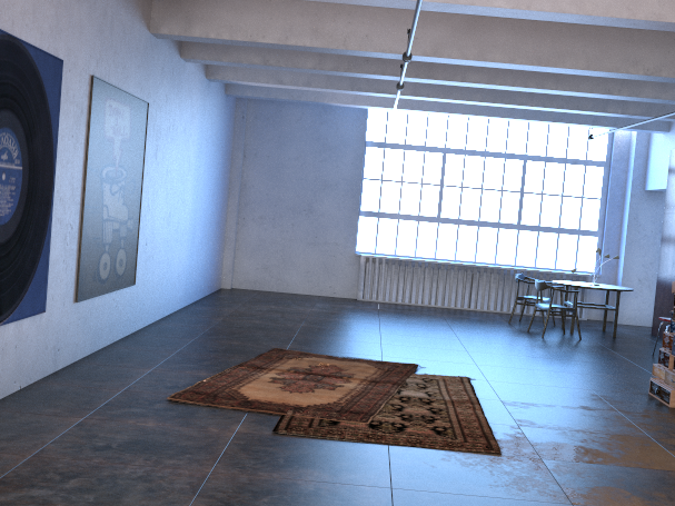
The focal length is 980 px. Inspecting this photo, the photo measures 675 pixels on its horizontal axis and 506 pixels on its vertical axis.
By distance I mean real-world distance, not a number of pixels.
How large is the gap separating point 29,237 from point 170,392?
68.1 inches

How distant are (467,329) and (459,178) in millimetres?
4462

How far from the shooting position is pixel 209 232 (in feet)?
54.5

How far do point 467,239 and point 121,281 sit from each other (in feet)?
30.2

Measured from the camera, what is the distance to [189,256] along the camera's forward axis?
1496 cm

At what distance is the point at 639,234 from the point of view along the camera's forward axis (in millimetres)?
18060

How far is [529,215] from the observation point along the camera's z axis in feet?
61.1

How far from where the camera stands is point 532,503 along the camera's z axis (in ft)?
19.3

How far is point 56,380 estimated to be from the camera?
841cm

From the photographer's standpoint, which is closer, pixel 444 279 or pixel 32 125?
pixel 32 125

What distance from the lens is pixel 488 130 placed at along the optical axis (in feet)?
61.0

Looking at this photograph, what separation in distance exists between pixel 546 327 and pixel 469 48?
21.8ft

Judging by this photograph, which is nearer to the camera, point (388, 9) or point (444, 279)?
point (388, 9)

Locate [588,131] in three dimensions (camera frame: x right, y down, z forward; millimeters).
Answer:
(4741, -2286, 18516)

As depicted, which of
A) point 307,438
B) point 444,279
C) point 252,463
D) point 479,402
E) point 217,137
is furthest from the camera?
point 444,279

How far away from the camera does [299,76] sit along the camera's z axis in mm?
15009

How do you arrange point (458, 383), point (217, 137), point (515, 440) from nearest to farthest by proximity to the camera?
point (515, 440) < point (458, 383) < point (217, 137)

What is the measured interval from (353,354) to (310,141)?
25.9 feet

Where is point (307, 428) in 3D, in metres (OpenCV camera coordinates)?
(-0.22, 1.31, 7.31)

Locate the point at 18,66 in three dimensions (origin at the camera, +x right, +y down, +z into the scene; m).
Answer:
(-2.34, -1.37, 7.29)

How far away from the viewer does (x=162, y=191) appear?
41.6 ft

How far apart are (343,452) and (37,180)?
10.9ft

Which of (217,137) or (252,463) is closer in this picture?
(252,463)
